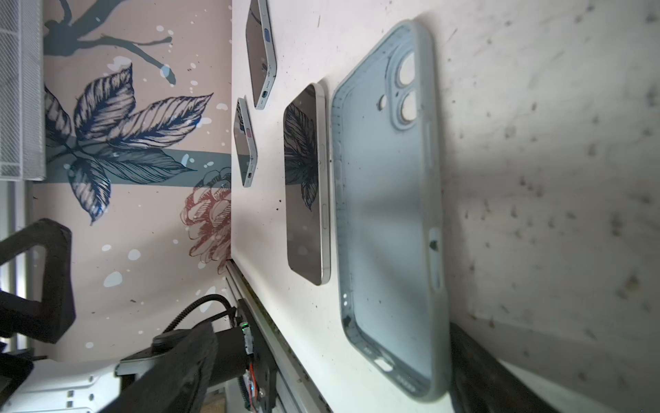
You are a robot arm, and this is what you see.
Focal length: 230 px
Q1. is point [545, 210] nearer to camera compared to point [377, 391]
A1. Yes

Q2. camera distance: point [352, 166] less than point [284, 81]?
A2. Yes

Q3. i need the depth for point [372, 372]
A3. 137 millimetres

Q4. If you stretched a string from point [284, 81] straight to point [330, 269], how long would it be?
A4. 199 millimetres

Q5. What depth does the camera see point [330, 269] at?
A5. 176 millimetres

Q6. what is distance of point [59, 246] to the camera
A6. 139 millimetres

